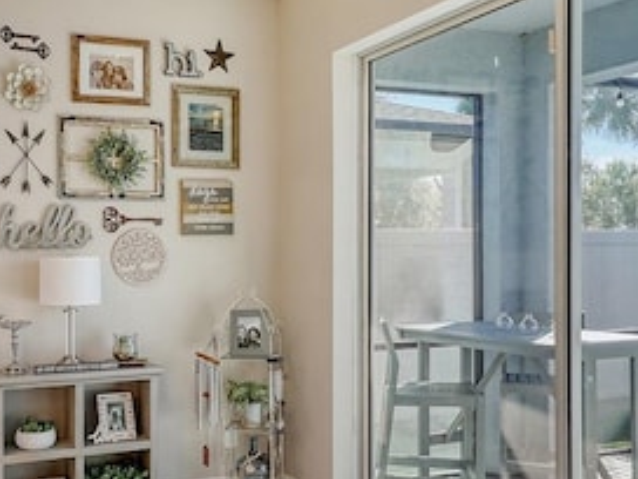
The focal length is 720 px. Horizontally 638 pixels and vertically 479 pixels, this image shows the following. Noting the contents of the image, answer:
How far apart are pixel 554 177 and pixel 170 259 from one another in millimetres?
1934

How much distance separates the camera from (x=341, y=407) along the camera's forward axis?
382 centimetres

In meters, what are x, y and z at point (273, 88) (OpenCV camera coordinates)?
(-0.29, -0.88, 4.22)

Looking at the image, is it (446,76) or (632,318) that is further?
(446,76)

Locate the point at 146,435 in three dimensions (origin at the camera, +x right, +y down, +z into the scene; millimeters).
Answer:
(-874, 994, 3531)

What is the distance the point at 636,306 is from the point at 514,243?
21.0 inches

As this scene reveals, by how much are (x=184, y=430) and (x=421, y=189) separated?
1.80m

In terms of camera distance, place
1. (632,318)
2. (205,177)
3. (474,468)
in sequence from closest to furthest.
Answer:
(632,318) < (474,468) < (205,177)

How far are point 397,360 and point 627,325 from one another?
1220 millimetres

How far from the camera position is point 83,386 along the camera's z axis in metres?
3.35

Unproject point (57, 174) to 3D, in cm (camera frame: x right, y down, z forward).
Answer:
(-134, -33, 350)

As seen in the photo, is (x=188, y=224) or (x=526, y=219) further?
(x=188, y=224)

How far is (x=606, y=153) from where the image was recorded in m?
2.75

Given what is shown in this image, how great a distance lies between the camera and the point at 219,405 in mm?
3915

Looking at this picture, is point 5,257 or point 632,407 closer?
point 632,407

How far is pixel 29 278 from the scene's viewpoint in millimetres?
3427

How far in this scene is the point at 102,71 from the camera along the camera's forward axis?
143 inches

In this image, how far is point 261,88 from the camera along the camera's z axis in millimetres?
4179

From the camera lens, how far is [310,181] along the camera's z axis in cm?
397

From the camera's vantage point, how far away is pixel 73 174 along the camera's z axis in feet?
11.6

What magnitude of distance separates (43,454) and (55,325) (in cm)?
65

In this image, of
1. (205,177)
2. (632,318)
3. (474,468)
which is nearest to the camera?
(632,318)

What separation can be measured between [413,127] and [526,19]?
0.76 metres
